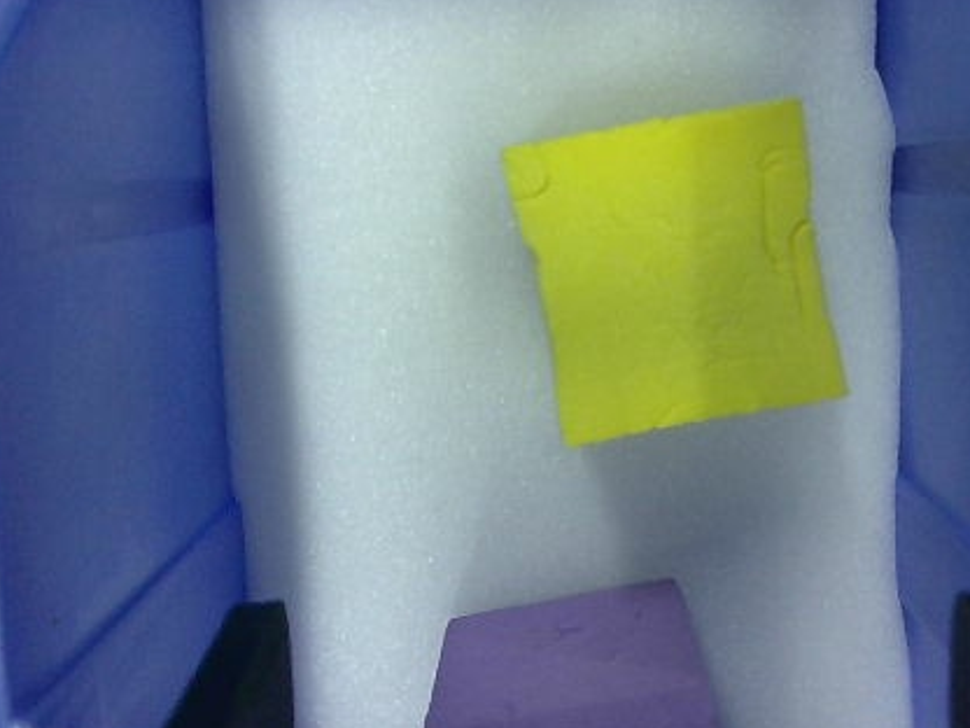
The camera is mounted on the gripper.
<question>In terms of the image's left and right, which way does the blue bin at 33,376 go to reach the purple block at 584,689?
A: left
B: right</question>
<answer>B</answer>
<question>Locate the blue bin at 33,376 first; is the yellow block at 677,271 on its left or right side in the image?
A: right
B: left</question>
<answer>A</answer>
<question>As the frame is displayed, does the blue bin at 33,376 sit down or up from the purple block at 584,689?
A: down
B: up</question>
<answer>B</answer>
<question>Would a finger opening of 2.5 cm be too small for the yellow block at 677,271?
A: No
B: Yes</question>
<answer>B</answer>
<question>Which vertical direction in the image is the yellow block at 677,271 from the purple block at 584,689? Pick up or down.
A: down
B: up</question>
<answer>B</answer>
